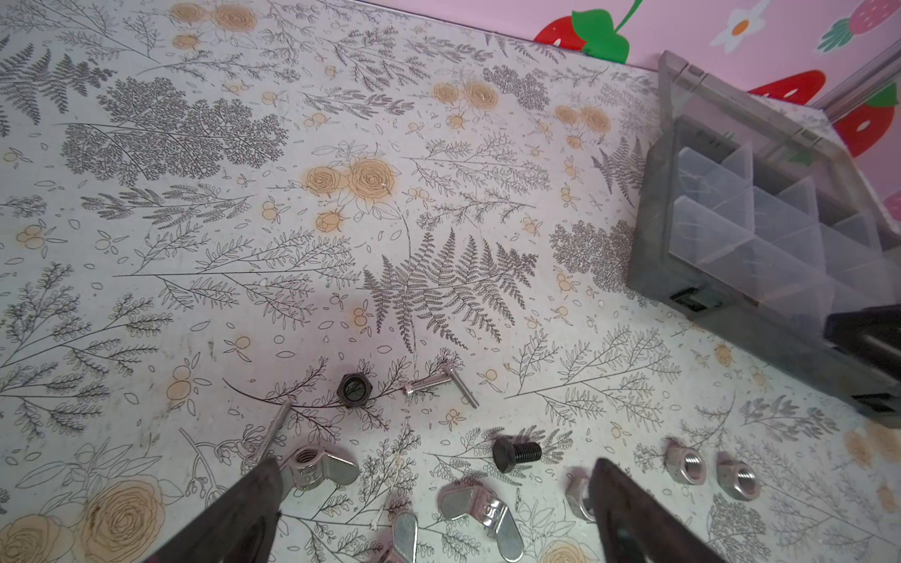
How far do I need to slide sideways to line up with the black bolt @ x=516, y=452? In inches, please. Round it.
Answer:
That's 2 in to the right.
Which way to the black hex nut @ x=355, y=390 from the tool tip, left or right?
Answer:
The black hex nut @ x=355, y=390? left.
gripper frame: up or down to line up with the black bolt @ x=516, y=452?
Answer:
It's down in the gripper's frame.
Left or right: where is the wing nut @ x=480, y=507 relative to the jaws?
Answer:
Right!
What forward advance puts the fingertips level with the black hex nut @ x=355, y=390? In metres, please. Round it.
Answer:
Roughly 0.10 m.
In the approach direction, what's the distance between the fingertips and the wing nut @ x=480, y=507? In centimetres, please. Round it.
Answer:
6 cm ahead.
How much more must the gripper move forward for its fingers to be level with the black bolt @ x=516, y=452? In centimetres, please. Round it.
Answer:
About 8 cm.
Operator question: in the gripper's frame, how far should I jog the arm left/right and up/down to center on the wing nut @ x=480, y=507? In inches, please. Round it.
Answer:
It's 1 in to the right and 4 in down in the gripper's frame.
